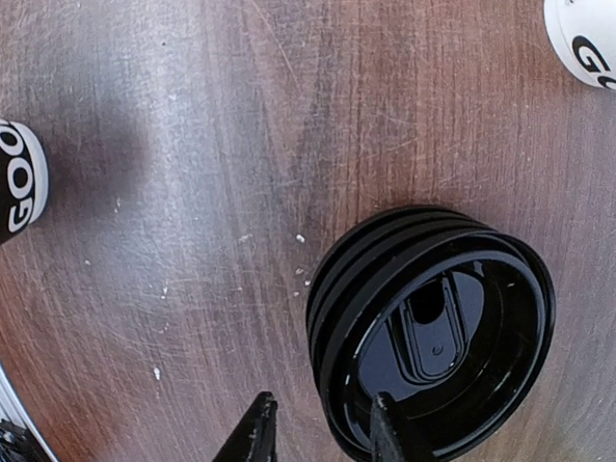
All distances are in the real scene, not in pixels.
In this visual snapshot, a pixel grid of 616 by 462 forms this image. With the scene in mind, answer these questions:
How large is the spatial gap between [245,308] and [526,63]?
0.570ft

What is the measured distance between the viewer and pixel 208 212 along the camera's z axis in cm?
15.4

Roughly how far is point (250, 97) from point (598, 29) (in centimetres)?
14.0

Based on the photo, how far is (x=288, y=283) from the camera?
0.161 metres

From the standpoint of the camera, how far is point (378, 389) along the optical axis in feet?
0.379

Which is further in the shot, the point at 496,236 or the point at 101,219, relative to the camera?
the point at 101,219

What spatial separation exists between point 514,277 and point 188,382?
0.178m

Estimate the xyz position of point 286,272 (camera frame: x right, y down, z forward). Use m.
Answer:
(-0.010, 0.019, 0.160)

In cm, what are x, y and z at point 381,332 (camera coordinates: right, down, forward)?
(2.4, 3.3, 10.9)

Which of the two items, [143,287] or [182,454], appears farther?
[182,454]

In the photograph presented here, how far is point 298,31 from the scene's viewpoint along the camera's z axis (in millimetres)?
127

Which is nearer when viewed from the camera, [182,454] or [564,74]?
[564,74]

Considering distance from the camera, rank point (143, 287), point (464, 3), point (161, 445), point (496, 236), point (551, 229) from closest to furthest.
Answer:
point (496, 236)
point (464, 3)
point (551, 229)
point (143, 287)
point (161, 445)

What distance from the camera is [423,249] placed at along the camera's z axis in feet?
0.293

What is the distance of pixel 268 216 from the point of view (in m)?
0.152

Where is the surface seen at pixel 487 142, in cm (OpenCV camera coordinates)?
(7.7, -3.8, 13.5)

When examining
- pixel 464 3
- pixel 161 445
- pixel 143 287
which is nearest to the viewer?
pixel 464 3

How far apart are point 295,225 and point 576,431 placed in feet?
0.878

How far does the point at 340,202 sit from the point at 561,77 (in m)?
0.121

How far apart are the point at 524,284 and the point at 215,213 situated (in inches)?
4.98

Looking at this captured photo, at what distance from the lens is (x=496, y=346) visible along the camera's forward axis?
0.121 metres

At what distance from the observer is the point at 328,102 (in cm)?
13.6

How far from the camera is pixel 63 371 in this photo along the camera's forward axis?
199mm
